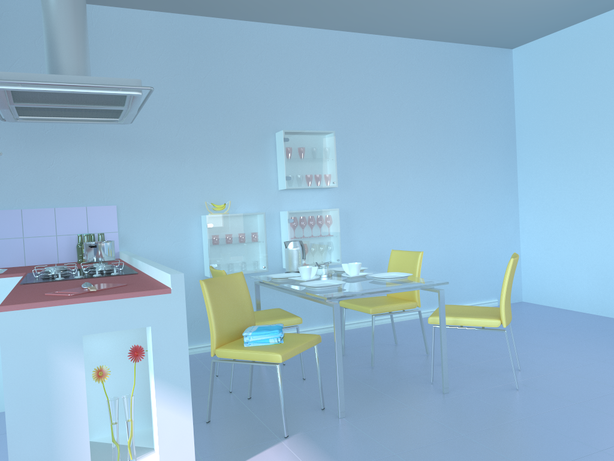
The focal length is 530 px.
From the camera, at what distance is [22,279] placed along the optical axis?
8.47 ft

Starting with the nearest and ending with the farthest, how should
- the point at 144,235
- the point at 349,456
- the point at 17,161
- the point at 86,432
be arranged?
the point at 86,432, the point at 349,456, the point at 17,161, the point at 144,235

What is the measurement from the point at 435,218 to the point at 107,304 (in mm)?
3570

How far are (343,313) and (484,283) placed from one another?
2.03 metres

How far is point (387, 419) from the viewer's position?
2528 millimetres

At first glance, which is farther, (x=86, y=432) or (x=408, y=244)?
(x=408, y=244)

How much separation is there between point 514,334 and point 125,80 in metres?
3.22

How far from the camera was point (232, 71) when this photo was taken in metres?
4.06

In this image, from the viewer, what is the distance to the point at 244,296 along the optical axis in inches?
111

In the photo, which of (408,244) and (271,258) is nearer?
(271,258)

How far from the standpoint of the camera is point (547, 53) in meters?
4.85

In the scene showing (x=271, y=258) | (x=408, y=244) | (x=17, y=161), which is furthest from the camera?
(x=408, y=244)

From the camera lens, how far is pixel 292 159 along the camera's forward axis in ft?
13.5

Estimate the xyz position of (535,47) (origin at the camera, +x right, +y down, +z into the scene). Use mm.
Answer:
(2142, -1710, 4980)

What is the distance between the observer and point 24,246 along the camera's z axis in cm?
347

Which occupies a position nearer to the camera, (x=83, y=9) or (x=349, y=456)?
(x=349, y=456)

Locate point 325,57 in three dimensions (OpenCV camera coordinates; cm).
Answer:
(15, -143, 439)

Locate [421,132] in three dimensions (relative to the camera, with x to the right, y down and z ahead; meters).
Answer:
(1.04, -0.88, 4.79)

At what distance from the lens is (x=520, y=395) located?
9.01ft

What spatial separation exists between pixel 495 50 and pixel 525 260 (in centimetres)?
207

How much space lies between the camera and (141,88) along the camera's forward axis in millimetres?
2389

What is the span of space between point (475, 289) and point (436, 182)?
111 centimetres

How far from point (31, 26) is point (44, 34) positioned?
110cm
